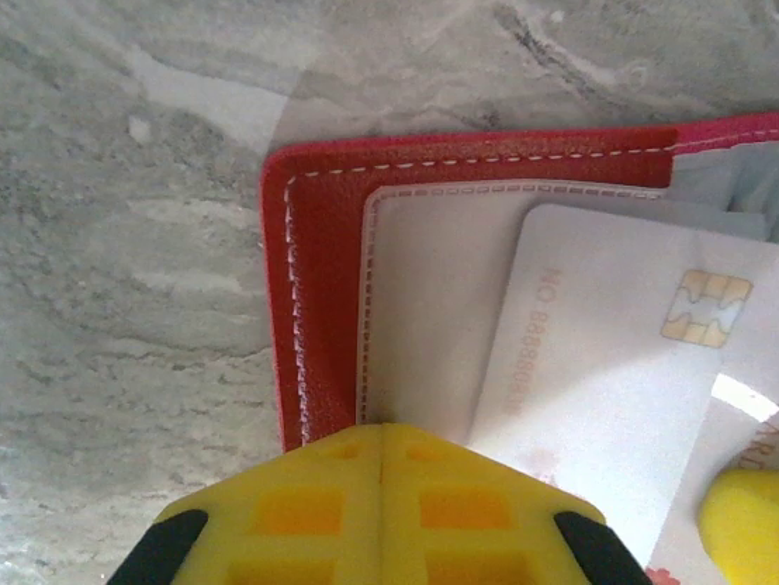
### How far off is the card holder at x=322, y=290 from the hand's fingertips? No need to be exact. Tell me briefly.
3 centimetres.

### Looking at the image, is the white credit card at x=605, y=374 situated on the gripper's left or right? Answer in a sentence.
That's right.

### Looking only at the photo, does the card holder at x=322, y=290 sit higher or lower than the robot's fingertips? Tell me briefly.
In the photo, the card holder at x=322, y=290 appears higher than the robot's fingertips.

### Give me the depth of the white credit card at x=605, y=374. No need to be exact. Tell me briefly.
9 centimetres or so.

